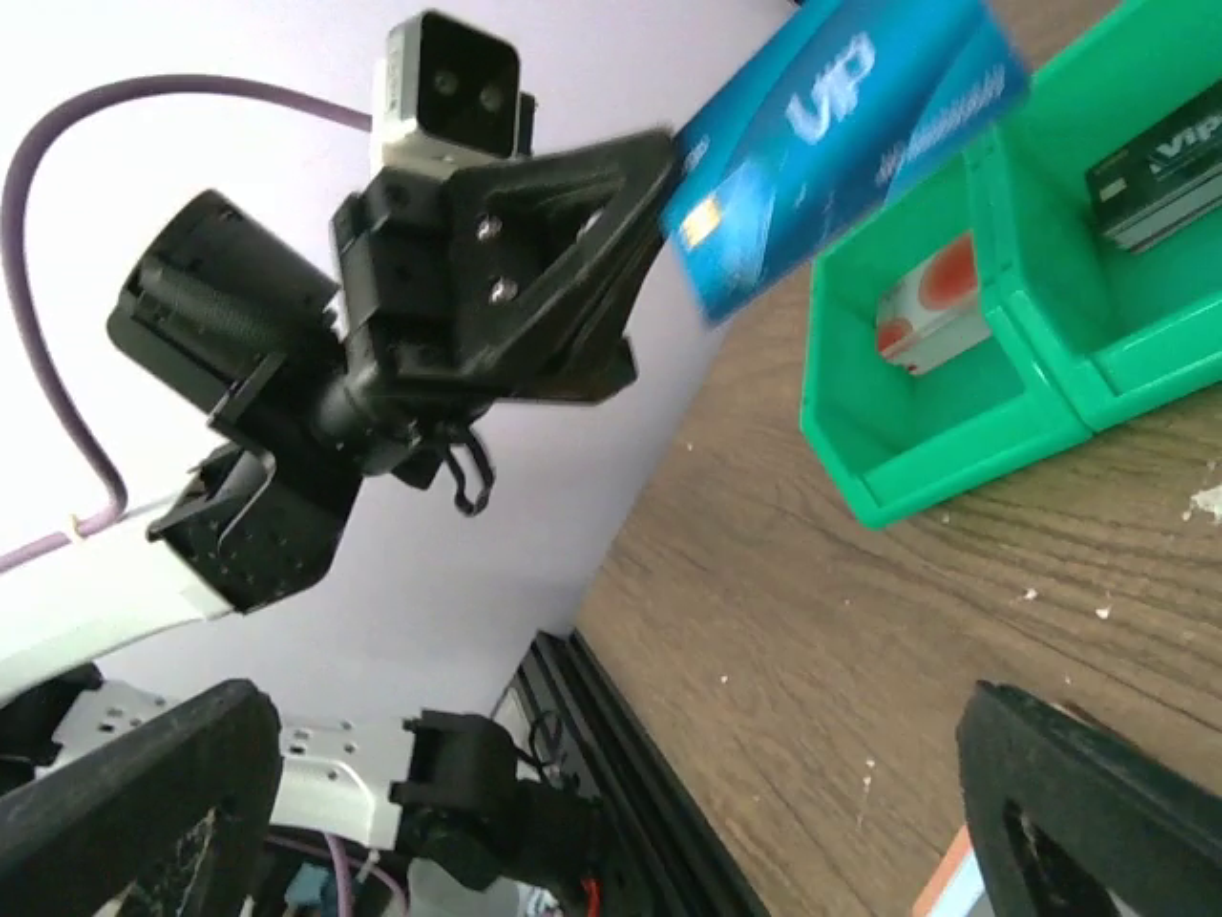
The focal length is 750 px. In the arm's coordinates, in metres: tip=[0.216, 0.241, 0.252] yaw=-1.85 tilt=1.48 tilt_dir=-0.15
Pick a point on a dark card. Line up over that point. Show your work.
Dark card: pixel (1165, 172)
Going straight down, the gripper lands: right of the picture
Gap right in the picture ≈ 0.144 m, ignoring height (the point only appears left of the landing spot because of the viewpoint)
Gap up in the picture ≈ 0.303 m
Picture right, in the arm's axes = (cos(yaw), sin(yaw)) = (cos(-1.85), sin(-1.85)) = (-0.276, -0.961)
Picture up, in the arm's axes = (-sin(yaw), cos(yaw)) = (0.961, -0.276)
Move = gap right * picture right + gap up * picture up = 0.144 * (-0.276, -0.961) + 0.303 * (0.961, -0.276) = (0.251, -0.222) m
Goal = tip + move = (0.216, 0.241) + (0.251, -0.222) = (0.467, 0.019) m
Length of the move = sqrt(0.251^2 + (-0.222)^2) = 0.335 m
Lined up to begin with (within 0.02 m)? 0.335 >= 0.02, so no
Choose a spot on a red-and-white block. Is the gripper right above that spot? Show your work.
Red-and-white block: pixel (930, 318)
Going straight down, the gripper lands: right of the picture
Gap right in the picture ≈ 0.028 m, ignoring height (the point only appears left of the landing spot because of the viewpoint)
Gap up in the picture ≈ 0.338 m
Picture right, in the arm's axes = (cos(yaw), sin(yaw)) = (cos(-1.85), sin(-1.85)) = (-0.276, -0.961)
Picture up, in the arm's axes = (-sin(yaw), cos(yaw)) = (0.961, -0.276)
Move = gap right * picture right + gap up * picture up = 0.028 * (-0.276, -0.961) + 0.338 * (0.961, -0.276) = (0.317, -0.120) m
Goal = tip + move = (0.216, 0.241) + (0.317, -0.120) = (0.533, 0.121) m
Length of the move = sqrt(0.317^2 + (-0.120)^2) = 0.339 m
Lined up (within 0.02 m)? 0.339 >= 0.02, so no
